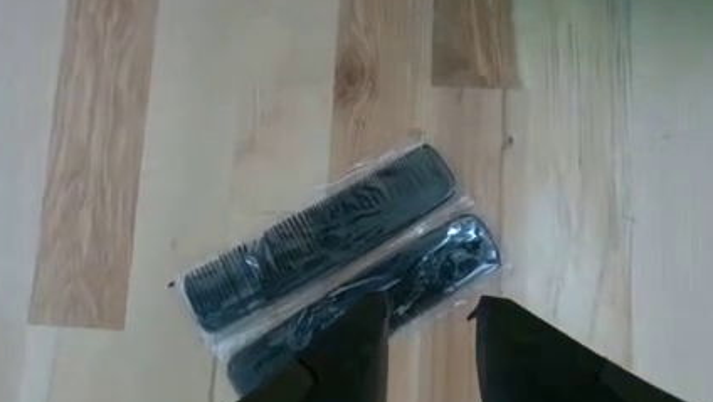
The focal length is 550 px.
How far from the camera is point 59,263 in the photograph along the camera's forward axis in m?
0.253

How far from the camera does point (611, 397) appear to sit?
0.205 feet

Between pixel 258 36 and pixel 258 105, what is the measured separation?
3.3cm

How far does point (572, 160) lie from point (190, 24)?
0.610ft

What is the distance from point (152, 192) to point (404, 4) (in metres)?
0.144

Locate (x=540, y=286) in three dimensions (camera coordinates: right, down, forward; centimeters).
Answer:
(7.8, 3.6, 22.7)

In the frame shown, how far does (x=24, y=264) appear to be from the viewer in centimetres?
25.5

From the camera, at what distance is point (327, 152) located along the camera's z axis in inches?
9.69

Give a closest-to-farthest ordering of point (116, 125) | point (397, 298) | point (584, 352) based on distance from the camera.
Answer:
point (584, 352)
point (397, 298)
point (116, 125)

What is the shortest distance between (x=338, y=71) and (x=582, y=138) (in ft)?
0.368

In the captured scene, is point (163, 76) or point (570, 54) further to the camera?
point (163, 76)

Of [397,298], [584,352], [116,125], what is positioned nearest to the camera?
[584,352]

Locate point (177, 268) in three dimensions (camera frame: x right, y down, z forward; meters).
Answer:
(-0.080, 0.030, 0.246)

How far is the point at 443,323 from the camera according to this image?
229 mm

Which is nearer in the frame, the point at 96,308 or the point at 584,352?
the point at 584,352

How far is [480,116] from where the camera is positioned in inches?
9.47

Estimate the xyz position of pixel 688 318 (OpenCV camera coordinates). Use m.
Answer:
(0.137, 0.049, 0.217)

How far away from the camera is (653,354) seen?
0.217m

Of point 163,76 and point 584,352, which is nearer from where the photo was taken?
point 584,352

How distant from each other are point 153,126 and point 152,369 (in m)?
0.109

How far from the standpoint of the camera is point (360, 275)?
23.6 cm

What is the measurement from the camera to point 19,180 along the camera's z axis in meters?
0.262

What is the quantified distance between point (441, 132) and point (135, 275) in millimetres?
151
